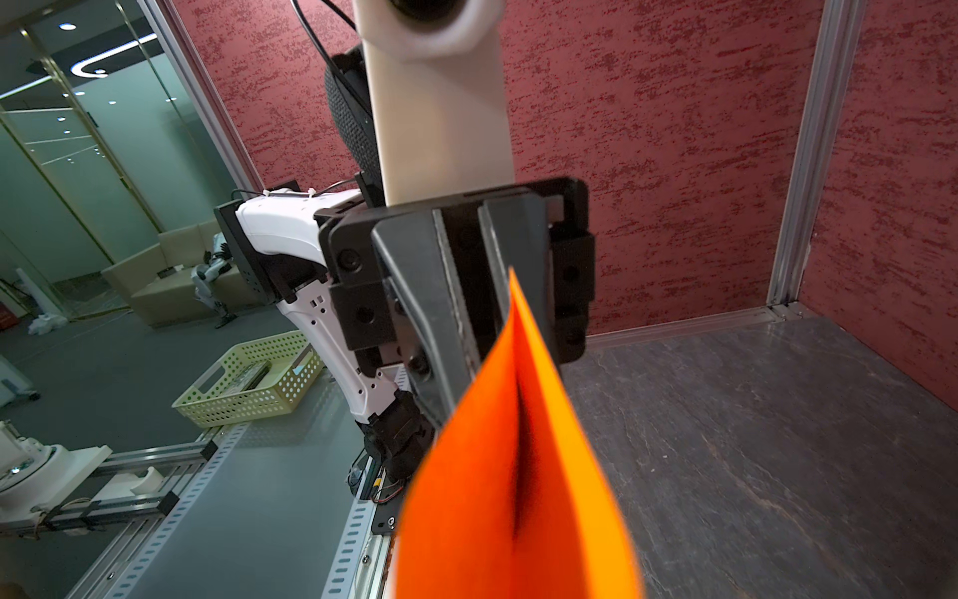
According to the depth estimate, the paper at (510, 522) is seven centimetres from the camera.
